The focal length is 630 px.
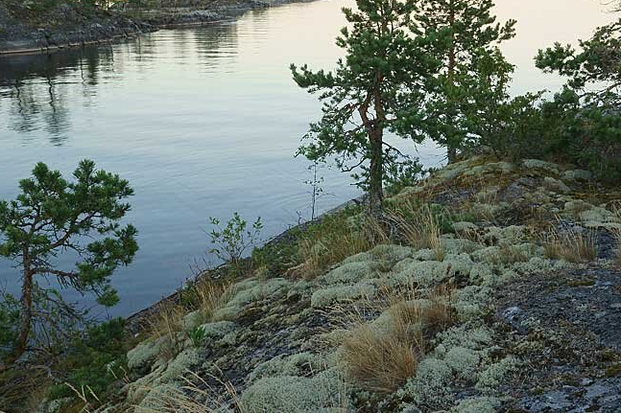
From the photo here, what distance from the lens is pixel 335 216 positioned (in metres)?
15.7

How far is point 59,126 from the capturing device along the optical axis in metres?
46.7

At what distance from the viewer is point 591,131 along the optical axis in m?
14.6

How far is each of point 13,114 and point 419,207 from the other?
155ft

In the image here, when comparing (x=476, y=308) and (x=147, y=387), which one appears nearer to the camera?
(x=476, y=308)

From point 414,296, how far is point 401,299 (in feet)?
0.59

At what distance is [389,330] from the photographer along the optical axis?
6.30 meters

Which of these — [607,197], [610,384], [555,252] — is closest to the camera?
[610,384]

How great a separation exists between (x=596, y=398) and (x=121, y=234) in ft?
27.2

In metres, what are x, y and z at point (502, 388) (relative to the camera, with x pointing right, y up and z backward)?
(1.59, -1.51, -5.06)

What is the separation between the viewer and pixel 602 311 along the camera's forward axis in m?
5.89

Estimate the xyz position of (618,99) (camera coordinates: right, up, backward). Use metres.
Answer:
(7.81, 2.72, -15.23)

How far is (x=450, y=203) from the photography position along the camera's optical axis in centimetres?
1354

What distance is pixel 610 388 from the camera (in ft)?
15.1

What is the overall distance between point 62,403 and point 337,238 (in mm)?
5049

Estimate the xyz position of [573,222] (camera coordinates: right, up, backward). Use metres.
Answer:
(4.17, -0.26, -9.59)

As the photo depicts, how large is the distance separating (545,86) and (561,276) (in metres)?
53.5

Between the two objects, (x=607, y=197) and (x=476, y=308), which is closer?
(x=476, y=308)

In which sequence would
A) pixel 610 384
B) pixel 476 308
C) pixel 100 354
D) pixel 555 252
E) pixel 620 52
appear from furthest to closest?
pixel 620 52
pixel 100 354
pixel 555 252
pixel 476 308
pixel 610 384

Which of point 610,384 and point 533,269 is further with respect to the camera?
point 533,269

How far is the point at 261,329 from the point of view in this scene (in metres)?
8.63

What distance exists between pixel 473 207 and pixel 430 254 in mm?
3401

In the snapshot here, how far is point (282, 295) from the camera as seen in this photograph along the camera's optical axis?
388 inches
